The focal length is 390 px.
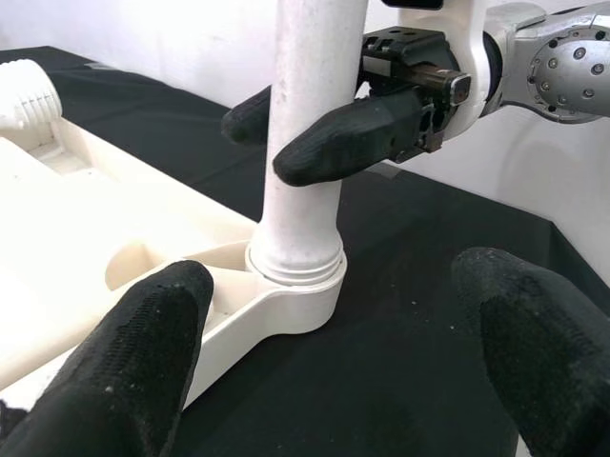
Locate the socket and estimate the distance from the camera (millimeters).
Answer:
(296, 287), 234 millimeters

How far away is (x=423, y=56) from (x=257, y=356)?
18.9 centimetres

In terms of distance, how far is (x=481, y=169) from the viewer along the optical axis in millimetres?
404

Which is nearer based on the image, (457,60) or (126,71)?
(457,60)

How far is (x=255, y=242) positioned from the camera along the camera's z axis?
0.237 m

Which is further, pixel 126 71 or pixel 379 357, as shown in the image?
pixel 126 71

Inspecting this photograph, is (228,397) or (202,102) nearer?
(228,397)

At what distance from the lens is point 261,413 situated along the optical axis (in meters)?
0.209

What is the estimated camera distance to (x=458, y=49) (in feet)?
0.615

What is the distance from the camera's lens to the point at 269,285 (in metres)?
0.230

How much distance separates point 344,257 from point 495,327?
0.169 m

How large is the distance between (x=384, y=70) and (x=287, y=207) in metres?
0.084

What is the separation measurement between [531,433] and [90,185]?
1.236 ft

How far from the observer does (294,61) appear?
16.8 centimetres

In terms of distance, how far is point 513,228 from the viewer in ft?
1.267

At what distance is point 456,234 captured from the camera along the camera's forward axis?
1.234 feet

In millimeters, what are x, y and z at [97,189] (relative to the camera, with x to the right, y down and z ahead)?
(-187, -34, 344)

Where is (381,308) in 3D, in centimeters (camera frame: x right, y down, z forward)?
(5.3, 5.9, 28.2)
